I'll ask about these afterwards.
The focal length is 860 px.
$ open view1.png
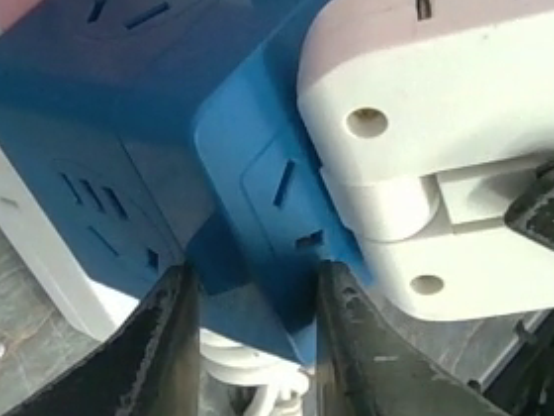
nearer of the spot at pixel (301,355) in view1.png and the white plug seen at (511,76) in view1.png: the white plug seen at (511,76) in view1.png
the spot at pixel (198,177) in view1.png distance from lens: 12.7 centimeters
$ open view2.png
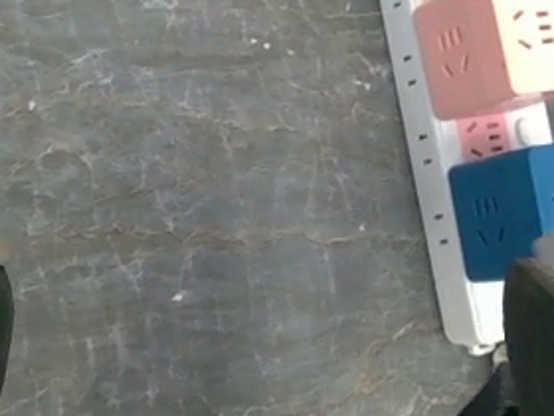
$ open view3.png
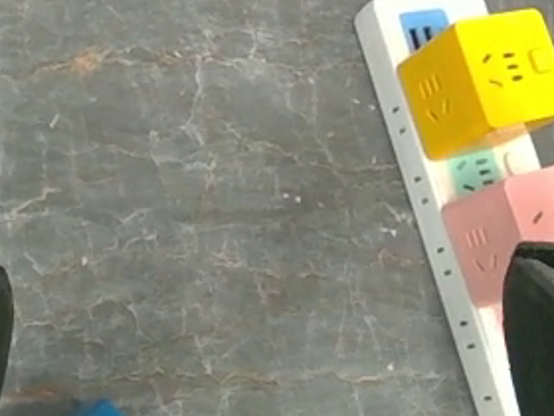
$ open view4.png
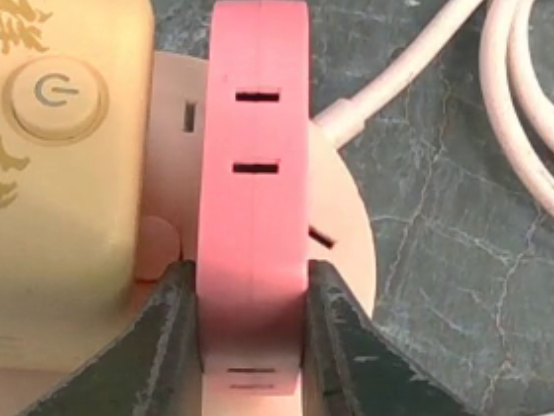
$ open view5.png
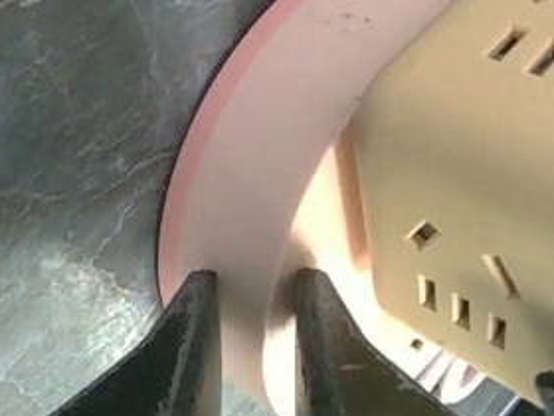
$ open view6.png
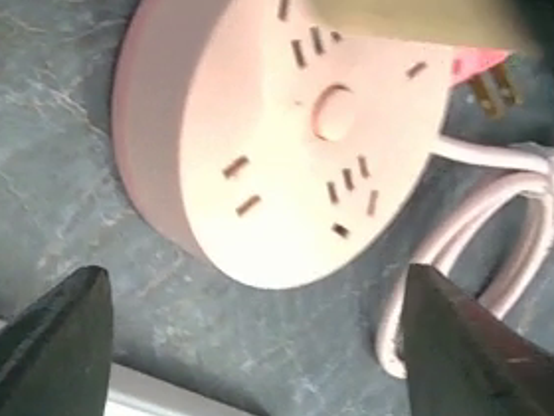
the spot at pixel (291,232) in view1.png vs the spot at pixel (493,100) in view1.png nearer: the spot at pixel (493,100) in view1.png
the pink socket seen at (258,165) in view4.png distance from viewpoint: 13.0 centimeters
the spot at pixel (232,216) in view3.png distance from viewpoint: 45.3 centimeters
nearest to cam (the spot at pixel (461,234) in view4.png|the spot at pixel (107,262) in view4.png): the spot at pixel (107,262) in view4.png
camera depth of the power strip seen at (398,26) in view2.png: 44.4 centimeters
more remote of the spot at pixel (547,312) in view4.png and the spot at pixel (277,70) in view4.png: the spot at pixel (547,312) in view4.png
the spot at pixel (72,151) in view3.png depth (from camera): 42.8 centimeters
